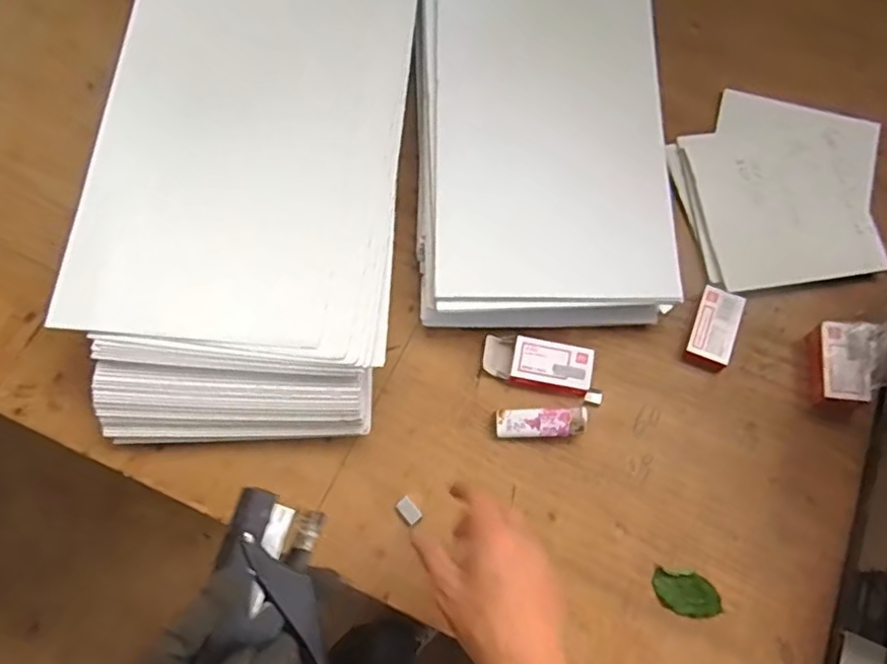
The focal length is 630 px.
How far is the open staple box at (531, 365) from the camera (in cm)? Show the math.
Opposite edges: (482, 353), (592, 373)
True size ~ 9.7 cm
Size in the image = sqrt((592 - 482)**2 + (373 - 353)**2) = 112 px
Depth = focal length * true size / size in the image = 630 * 9.7 / 112 = 54.6 cm
